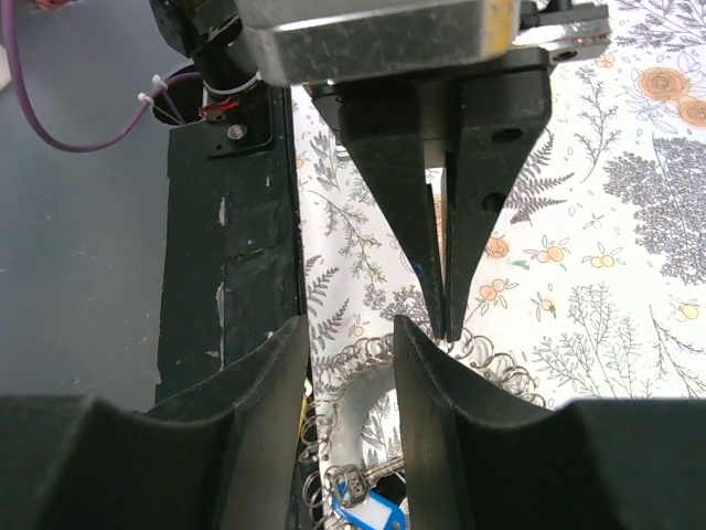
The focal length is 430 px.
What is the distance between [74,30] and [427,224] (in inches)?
25.55

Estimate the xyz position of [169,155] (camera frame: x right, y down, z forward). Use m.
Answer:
(-0.188, -0.117, 0.441)

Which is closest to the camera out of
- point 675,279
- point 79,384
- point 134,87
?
point 675,279

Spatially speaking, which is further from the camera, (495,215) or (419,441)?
(495,215)

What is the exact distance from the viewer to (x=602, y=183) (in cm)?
34.7

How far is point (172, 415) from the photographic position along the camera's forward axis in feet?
0.217

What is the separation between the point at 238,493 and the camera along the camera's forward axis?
65 mm

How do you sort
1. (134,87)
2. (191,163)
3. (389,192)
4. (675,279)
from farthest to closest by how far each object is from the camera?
(134,87) > (191,163) > (675,279) > (389,192)

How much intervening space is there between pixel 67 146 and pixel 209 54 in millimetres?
153

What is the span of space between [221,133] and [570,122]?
329 millimetres

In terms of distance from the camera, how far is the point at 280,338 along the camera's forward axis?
11.8 cm

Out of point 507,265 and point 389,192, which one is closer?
point 389,192

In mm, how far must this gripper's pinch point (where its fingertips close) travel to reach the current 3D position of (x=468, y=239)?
52

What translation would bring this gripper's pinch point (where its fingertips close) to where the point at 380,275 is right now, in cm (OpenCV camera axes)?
(2.3, -1.5, 19.7)

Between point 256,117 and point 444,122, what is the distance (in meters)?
0.346

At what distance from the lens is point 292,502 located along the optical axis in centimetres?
28.9

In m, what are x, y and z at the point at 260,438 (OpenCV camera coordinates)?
(-0.017, 0.030, 0.078)

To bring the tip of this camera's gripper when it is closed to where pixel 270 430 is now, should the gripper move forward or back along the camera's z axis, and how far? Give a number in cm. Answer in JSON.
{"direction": "back", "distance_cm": 6.3}

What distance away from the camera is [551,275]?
323 mm

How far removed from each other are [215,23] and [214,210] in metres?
0.160

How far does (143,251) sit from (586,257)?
14.74 inches

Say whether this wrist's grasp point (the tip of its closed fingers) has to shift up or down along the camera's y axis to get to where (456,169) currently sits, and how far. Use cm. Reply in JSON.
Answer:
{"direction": "up", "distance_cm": 5.0}

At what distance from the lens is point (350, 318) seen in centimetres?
33.5

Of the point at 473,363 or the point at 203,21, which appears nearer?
the point at 473,363

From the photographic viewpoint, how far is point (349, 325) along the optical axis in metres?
0.333

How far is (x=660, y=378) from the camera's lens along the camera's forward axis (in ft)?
0.926

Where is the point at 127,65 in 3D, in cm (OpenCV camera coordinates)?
(-27.3, -24.6, 51.7)
